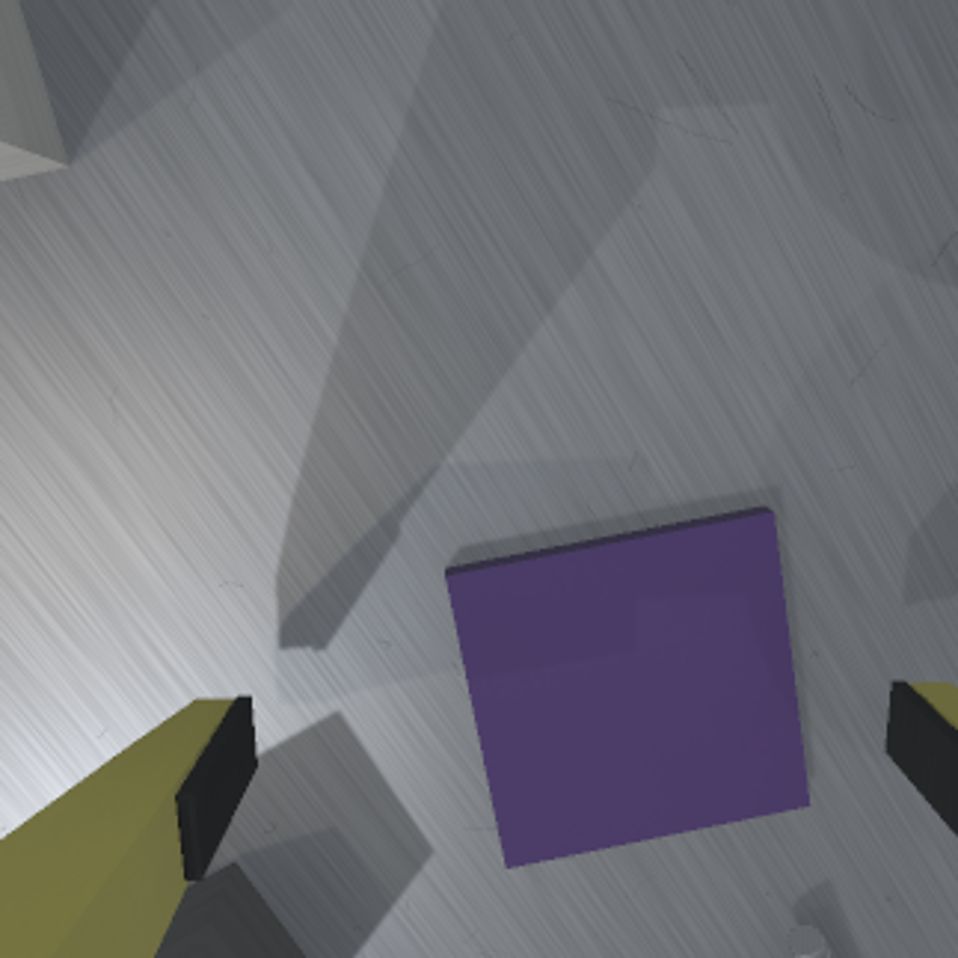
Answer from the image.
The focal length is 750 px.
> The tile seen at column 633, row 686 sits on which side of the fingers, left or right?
right
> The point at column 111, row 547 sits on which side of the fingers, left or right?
left
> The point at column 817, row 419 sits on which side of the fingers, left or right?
right
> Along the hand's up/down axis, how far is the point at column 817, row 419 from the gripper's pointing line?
up by 0.039 metres
